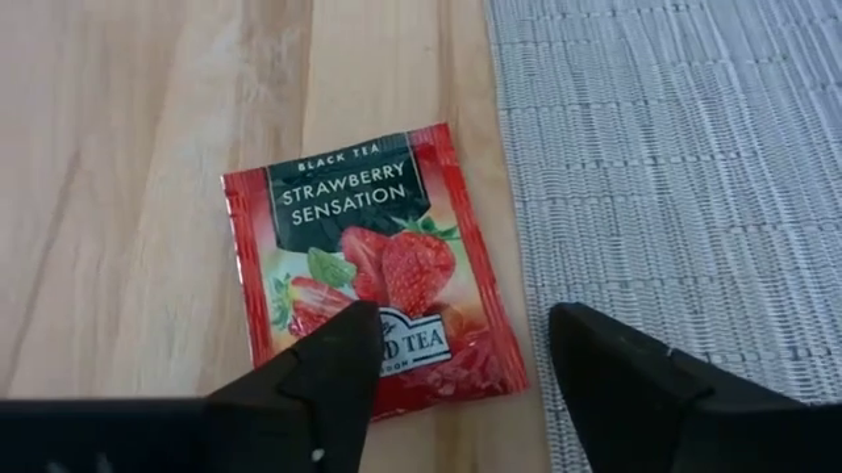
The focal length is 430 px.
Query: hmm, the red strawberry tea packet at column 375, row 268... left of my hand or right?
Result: left
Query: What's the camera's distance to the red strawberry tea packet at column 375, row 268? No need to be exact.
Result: 11 centimetres
